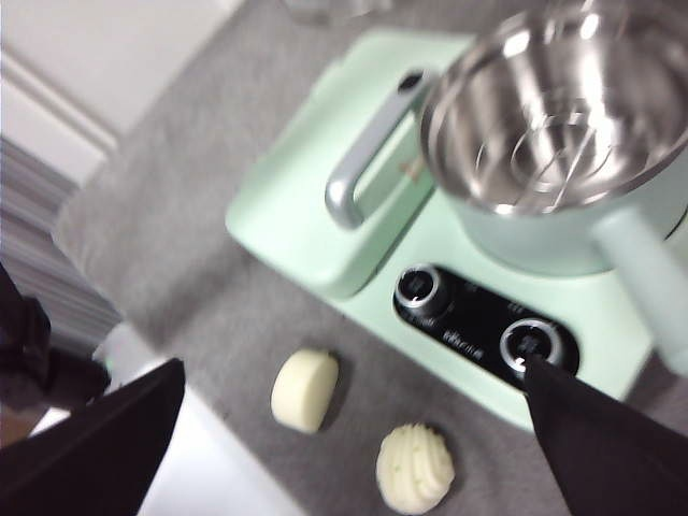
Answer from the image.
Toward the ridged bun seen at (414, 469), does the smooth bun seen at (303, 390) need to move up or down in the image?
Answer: down
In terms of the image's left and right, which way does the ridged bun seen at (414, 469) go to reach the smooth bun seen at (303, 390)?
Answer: left
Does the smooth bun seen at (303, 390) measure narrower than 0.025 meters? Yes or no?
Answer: no
